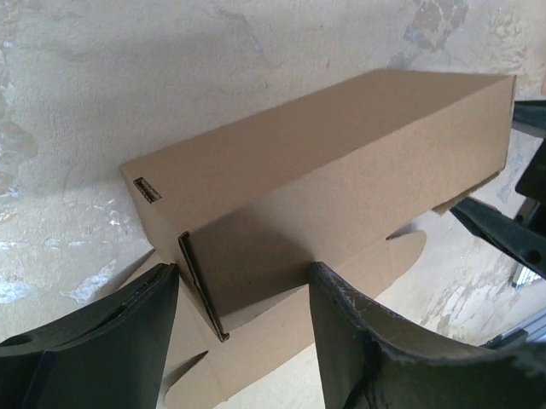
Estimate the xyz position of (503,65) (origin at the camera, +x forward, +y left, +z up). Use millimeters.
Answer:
(333, -206, 125)

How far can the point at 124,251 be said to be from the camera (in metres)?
0.199

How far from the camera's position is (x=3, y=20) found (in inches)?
5.51

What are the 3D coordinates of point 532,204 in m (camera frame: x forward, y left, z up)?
(0.237, -0.165, 0.000)

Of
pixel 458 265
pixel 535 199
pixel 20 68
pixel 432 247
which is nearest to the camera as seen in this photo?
pixel 20 68

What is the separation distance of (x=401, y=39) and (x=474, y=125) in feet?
0.366

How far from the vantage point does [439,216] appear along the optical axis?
361mm

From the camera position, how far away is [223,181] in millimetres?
144

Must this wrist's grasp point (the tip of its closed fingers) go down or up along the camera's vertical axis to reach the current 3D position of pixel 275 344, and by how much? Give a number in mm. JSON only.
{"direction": "down", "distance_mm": 79}

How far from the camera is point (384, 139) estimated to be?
0.149 m

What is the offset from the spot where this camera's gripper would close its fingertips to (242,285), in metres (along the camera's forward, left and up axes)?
(-0.015, -0.001, -0.003)

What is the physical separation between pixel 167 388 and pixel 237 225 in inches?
6.79

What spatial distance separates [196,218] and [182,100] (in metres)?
0.090

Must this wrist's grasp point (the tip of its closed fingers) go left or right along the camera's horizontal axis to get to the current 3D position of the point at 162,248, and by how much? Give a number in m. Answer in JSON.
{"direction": "left", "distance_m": 0.038}

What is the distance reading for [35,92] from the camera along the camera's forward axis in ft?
0.502

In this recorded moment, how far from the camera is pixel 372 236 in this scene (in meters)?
0.161

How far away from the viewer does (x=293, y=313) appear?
0.272 meters

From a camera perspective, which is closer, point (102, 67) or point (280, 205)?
point (280, 205)

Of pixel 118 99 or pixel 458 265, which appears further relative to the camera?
pixel 458 265

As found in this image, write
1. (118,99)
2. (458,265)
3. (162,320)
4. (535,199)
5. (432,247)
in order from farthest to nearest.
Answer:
(458,265)
(432,247)
(535,199)
(118,99)
(162,320)

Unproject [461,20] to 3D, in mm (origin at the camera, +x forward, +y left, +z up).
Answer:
(282, -143, 140)

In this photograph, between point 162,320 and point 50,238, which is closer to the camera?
point 162,320

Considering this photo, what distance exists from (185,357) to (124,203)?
0.112 m

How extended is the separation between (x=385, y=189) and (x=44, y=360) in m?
0.135

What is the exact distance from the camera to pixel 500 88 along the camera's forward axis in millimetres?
177

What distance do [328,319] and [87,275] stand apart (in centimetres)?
14.3

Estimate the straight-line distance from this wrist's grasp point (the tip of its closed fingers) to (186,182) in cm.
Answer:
4.2
